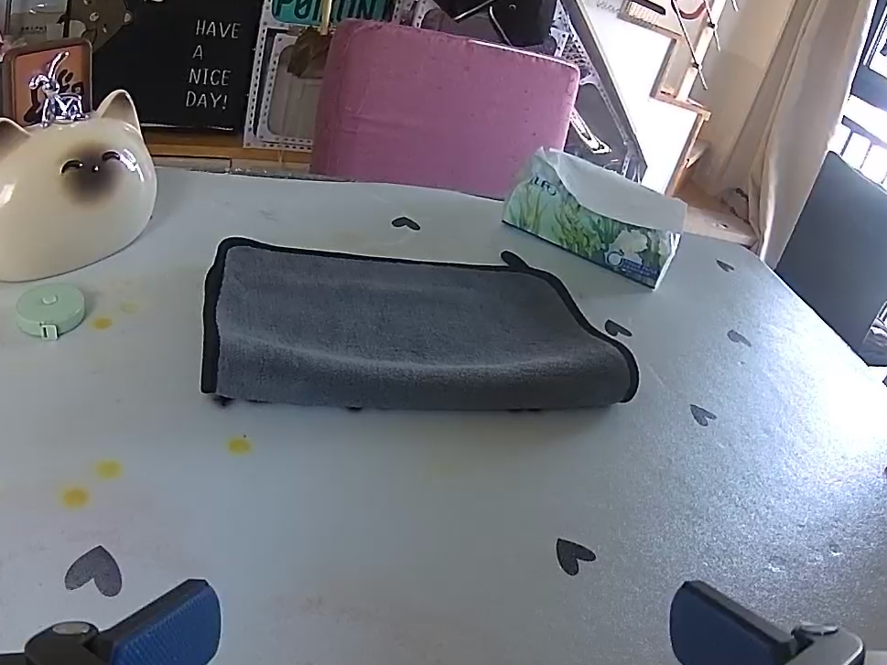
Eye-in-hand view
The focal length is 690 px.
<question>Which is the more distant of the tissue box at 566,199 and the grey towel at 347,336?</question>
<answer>the tissue box</answer>
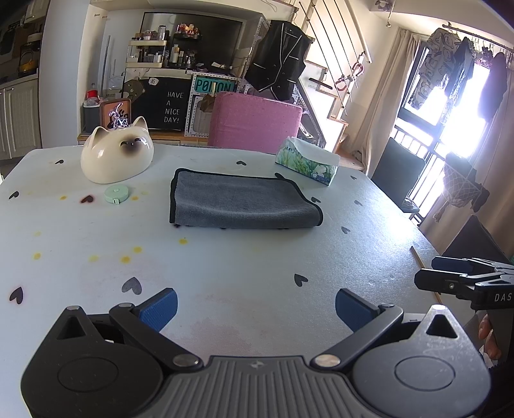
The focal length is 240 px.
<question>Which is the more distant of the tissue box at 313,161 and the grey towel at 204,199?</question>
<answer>the tissue box</answer>
